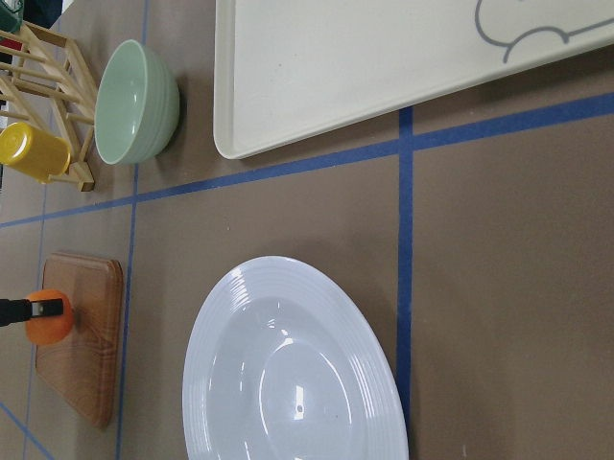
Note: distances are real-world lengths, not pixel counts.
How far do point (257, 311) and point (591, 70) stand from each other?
0.255 meters

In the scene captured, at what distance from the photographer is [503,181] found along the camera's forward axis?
9.29 inches

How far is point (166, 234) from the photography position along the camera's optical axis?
496 millimetres

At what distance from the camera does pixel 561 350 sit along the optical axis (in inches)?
8.27

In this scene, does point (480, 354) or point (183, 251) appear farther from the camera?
point (183, 251)

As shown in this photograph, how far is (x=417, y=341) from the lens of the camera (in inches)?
10.41

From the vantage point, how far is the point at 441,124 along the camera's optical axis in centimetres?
26.4

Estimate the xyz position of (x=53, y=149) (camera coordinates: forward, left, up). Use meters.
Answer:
(0.646, 0.371, 0.116)

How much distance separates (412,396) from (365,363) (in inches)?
1.51

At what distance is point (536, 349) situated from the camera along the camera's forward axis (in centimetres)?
21.8

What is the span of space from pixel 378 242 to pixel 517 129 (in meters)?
0.106

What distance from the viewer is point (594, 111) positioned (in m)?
0.208

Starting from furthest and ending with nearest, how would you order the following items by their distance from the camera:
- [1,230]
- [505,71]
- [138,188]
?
[1,230] → [138,188] → [505,71]

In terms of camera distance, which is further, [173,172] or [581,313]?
[173,172]

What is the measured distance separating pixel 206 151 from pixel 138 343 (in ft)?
0.806

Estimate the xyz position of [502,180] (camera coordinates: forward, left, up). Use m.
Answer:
(0.236, -0.104, 0.026)

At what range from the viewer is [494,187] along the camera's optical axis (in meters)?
0.239

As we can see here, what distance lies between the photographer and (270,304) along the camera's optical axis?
1.062 ft

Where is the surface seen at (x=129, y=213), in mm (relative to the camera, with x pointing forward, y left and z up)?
(568, 227, 20)

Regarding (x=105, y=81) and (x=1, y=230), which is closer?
(x=105, y=81)

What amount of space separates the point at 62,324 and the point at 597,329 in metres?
0.616

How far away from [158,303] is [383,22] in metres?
0.369

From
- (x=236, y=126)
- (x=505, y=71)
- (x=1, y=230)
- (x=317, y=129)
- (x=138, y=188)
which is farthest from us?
(x=1, y=230)
